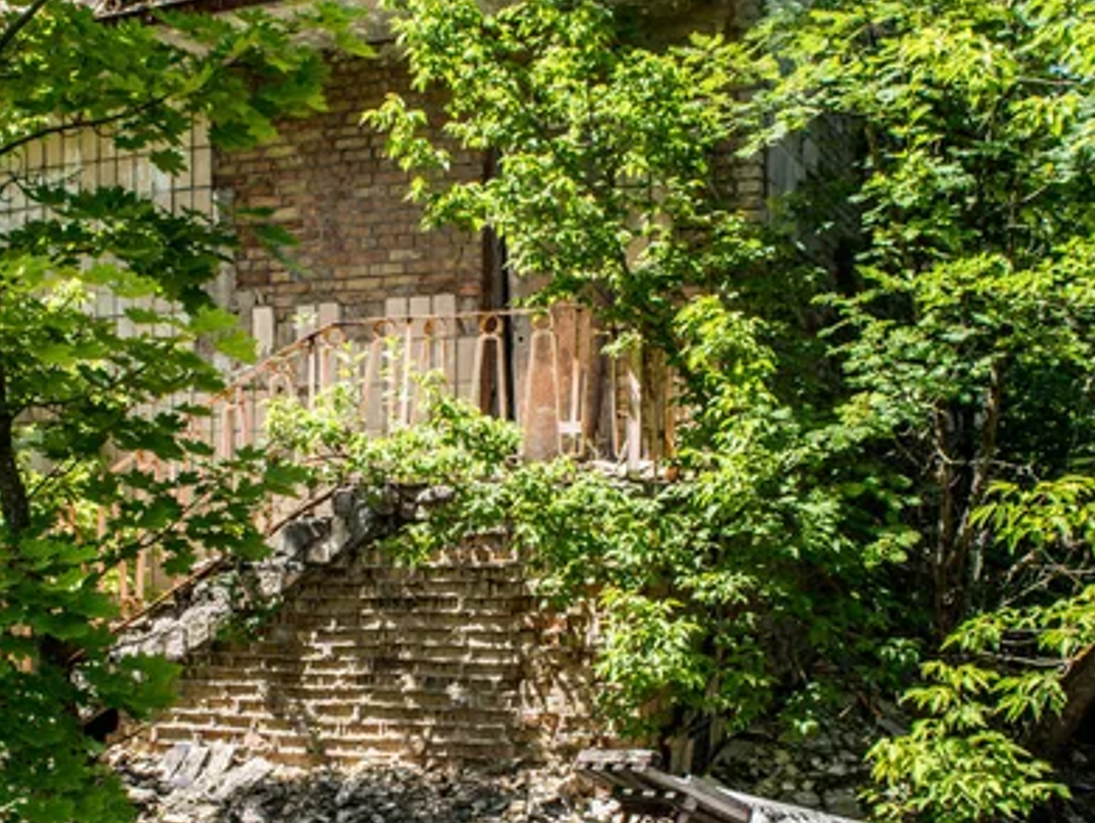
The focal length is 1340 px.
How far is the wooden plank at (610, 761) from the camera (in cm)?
633.6
